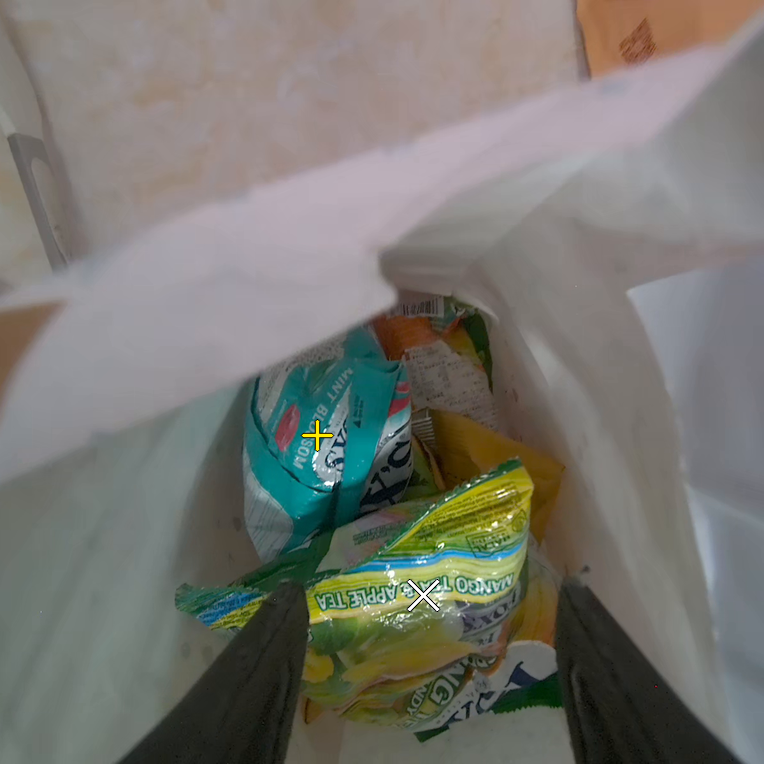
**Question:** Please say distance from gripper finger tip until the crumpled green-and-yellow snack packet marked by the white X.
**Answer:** 0.054 m

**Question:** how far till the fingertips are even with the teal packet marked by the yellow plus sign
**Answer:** 0.068 m

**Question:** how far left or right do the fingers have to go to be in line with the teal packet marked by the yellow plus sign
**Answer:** 0.038 m left

